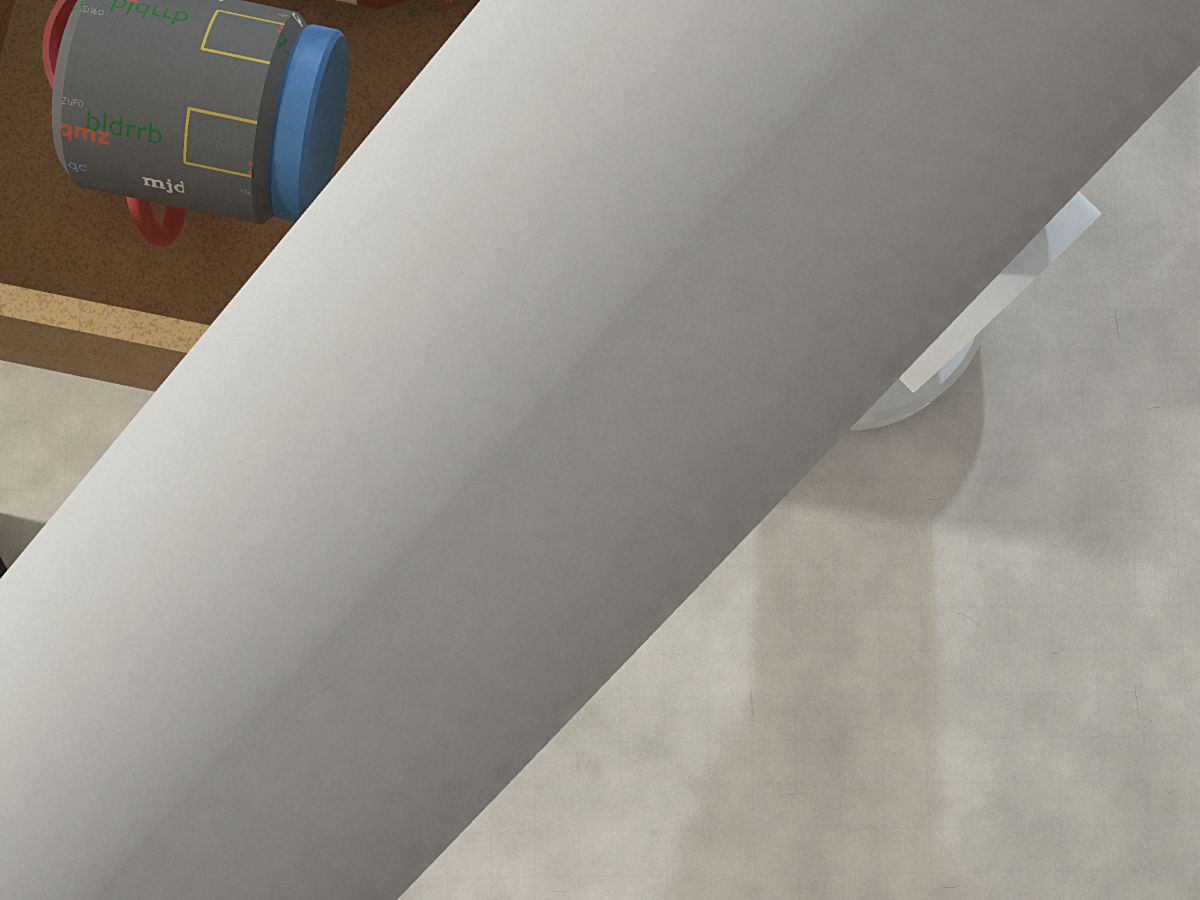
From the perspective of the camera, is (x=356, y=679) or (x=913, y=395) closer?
(x=356, y=679)

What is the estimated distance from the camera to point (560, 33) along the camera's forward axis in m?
0.20

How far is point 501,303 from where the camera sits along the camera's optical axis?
0.638 ft

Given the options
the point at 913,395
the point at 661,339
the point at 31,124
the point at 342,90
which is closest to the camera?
the point at 661,339

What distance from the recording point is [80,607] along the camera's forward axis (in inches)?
8.48

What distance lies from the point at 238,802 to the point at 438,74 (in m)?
0.10

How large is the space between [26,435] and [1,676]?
2.068ft

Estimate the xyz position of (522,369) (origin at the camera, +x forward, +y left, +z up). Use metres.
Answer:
(0.195, 0.009, 0.010)

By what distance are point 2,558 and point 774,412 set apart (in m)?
0.69

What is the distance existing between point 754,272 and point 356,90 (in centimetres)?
67.7

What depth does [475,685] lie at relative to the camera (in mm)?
211

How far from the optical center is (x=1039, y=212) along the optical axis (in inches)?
8.23

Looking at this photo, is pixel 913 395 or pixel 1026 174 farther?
pixel 913 395

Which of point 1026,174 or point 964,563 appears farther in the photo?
point 964,563

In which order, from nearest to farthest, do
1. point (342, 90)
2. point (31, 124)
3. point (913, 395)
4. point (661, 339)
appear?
point (661, 339)
point (342, 90)
point (913, 395)
point (31, 124)

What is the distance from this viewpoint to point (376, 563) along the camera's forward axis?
20.1 centimetres

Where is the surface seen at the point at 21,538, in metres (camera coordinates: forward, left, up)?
(0.808, 0.289, -0.044)

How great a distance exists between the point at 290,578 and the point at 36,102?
2.315 feet

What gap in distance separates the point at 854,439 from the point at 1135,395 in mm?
143

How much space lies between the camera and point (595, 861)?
786 millimetres

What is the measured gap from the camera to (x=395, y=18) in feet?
2.75

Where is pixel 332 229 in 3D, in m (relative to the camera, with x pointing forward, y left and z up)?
(0.210, 0.035, 0.029)

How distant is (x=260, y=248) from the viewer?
0.82m
